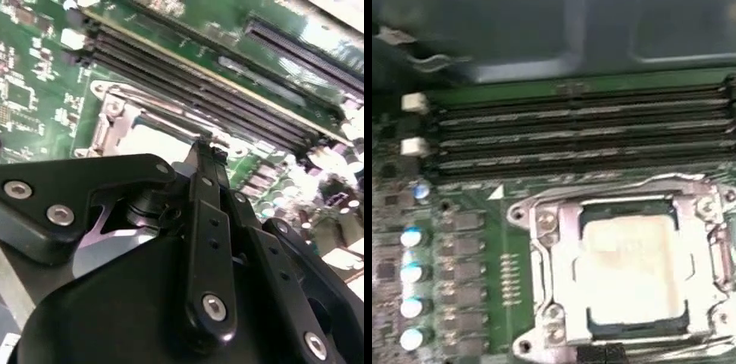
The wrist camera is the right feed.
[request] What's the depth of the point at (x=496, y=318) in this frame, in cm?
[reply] It's 20.2 cm away.
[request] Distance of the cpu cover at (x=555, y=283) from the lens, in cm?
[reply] Roughly 19.9 cm from the viewpoint.
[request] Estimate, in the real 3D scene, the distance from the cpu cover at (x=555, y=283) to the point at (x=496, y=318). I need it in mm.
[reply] ~29 mm
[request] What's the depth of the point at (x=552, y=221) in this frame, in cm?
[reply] I'd estimate 20.4 cm.
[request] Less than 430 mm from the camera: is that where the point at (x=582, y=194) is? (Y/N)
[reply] Y
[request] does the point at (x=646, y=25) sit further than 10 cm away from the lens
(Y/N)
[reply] Y
